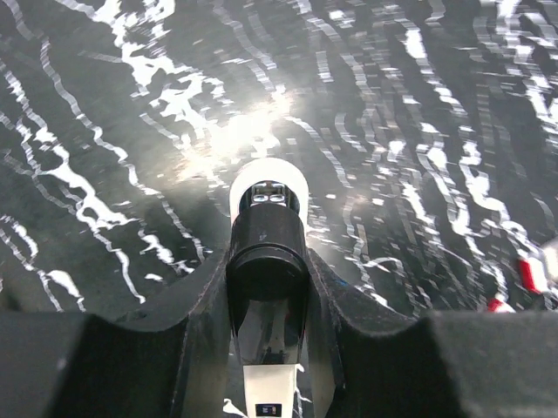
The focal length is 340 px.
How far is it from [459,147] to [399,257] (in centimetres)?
12.9

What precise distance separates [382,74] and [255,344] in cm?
28.5

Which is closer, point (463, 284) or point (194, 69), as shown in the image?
point (194, 69)

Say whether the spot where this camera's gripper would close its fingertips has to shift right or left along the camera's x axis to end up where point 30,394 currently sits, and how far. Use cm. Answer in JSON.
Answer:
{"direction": "left", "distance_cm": 2.0}

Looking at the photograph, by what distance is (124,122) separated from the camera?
0.262 meters

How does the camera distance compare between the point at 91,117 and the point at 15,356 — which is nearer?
the point at 15,356

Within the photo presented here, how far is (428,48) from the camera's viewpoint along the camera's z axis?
0.330 meters

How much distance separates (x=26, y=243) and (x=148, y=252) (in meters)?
0.086

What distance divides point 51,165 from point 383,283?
30.1 centimetres

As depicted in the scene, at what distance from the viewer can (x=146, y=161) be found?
0.267 m

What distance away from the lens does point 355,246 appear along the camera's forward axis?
1.052 ft

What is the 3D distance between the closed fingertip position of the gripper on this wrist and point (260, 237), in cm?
4.0

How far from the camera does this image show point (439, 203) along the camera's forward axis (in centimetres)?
34.4

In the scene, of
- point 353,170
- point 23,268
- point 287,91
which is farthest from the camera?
point 353,170

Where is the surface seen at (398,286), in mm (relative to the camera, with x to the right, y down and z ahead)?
(124, 73, 336)

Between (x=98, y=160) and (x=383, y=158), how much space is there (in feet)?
0.809

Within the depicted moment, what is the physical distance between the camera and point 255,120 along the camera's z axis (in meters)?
0.289

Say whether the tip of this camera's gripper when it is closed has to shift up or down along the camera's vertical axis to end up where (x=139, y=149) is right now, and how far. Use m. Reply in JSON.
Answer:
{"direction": "up", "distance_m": 0.067}

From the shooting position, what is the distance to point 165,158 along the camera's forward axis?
0.890ft

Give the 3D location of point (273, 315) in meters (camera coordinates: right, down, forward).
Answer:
(0.000, 0.036, 0.118)

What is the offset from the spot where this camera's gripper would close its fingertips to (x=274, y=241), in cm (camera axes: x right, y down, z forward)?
(0.2, -0.9, -4.0)

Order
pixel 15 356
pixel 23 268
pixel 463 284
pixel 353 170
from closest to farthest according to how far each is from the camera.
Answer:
pixel 15 356, pixel 23 268, pixel 353 170, pixel 463 284

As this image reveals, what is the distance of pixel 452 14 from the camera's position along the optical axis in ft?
1.102

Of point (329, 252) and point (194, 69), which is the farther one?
point (329, 252)

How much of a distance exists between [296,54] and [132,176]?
0.172 metres

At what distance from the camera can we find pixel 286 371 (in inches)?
5.57

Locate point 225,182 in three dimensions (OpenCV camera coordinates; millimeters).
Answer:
(-39, -24, 285)
